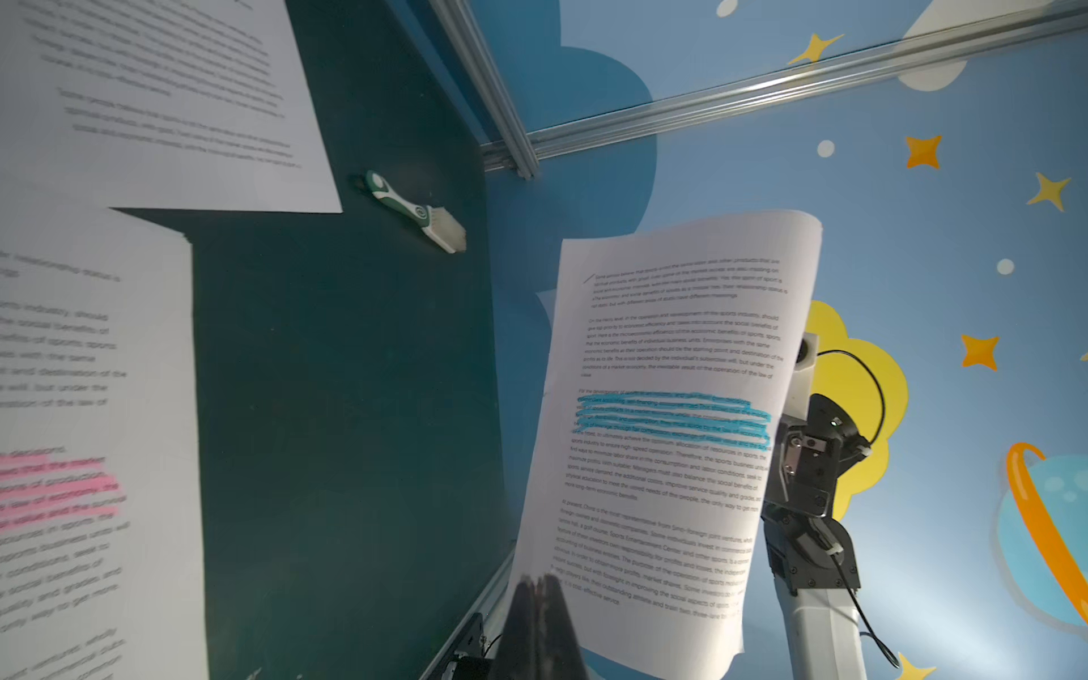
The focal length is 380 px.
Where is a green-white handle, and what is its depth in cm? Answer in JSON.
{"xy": [379, 187], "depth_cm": 37.7}
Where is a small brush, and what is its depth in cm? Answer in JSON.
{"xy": [436, 220], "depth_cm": 46.3}
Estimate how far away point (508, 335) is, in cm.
73.2
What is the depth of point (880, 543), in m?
0.604
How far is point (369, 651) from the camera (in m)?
0.339
